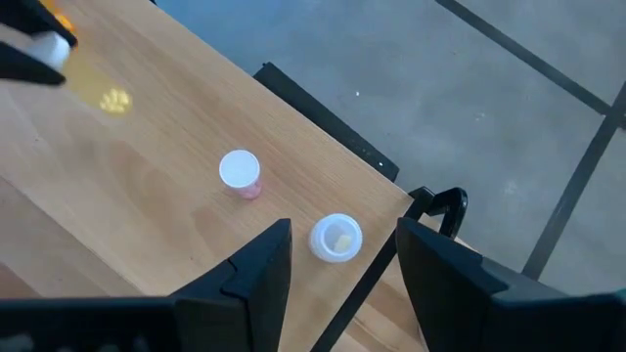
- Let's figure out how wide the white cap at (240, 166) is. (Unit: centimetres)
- Just about 3 centimeters.
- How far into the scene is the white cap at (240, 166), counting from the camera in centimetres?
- Roughly 21 centimeters from the viewpoint.
